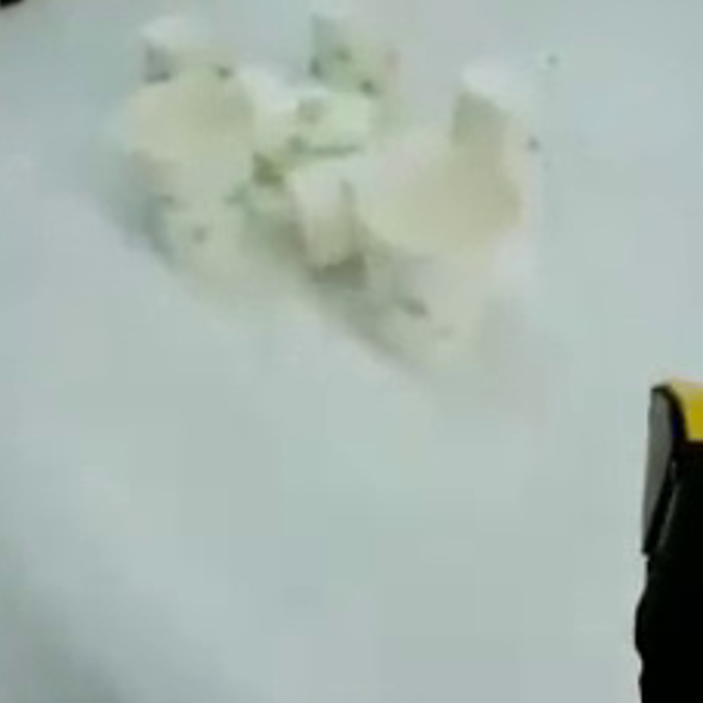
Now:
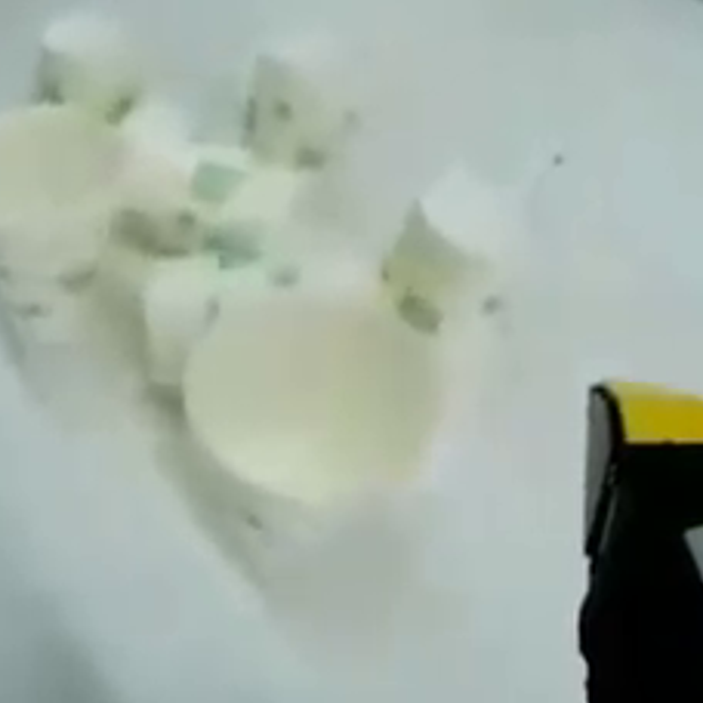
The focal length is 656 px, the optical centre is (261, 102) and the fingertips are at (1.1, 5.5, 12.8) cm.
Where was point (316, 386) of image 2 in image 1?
[438, 194]
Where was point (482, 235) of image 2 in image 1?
[514, 97]
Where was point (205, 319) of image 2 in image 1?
[342, 192]
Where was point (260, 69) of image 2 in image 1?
[316, 28]
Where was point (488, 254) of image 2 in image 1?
[521, 111]
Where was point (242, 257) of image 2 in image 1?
[349, 151]
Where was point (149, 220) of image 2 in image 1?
[264, 156]
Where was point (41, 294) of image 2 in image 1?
[208, 214]
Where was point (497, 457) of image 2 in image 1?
[563, 262]
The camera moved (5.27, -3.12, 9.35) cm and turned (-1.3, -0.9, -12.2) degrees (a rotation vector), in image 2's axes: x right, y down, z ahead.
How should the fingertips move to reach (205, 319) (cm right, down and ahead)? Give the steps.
In image 1: (342, 192)
Lens distortion: small
With the camera's turn undone = (342, 192) rotated by (1.3, 0.9, 12.2) degrees = (333, 193)
Disparity in x = 333 - 205 = 128 px
Pixels from centre = 333 - 261 = 72 px
Depth = (focal length × move right - pixels from centre × move ahead) / disparity = (656 × 5.27 - 72 × 9.35) / 128 = (3457.12 - 673.2) / 128 = 2783.92 / 128 = 21.7 cm
Right of the camera ≈ -1.9 cm
Down from the camera ≈ 7.5 cm
Offset = (right, down, depth) - fingertips = (-1.9, 7.5, 21.7) - (1.1, 5.5, 12.8) = (-3.0, 2.0, 8.9) cm
Is that point where the fingertips would close? no
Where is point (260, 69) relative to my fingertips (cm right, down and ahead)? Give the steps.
In image 1: (316, 28)
Lens distortion: small
With the camera's turn undone = (316, 28) rotated by (1.3, 0.9, 12.2) degrees = (343, 27)
Disparity in x = 343 - 260 = 83 px
Pixels from centre = 343 - 261 = 82 px
Depth = (focal length × move right - pixels from centre × move ahead) / disparity = (656 × 5.27 - 82 × 9.35) / 83 = (3457.12 - 766.7) / 83 = 2690.42 / 83 = 32.4 cm
Right of the camera = (x - centre x) × depth / focal length = (260 - 261) × 32.4 / 656 = 0.0 cm
Down from the camera = (y - centre y) × depth / focal length = (69 - 102) × 32.4 / 656 = -1.6 cm
Offset = (right, down, depth) - fingertips = (0.0, -1.6, 32.4) - (1.1, 5.5, 12.8) = (-1.1, -7.1, 19.6) cm
Is that point where the fingertips would close? no
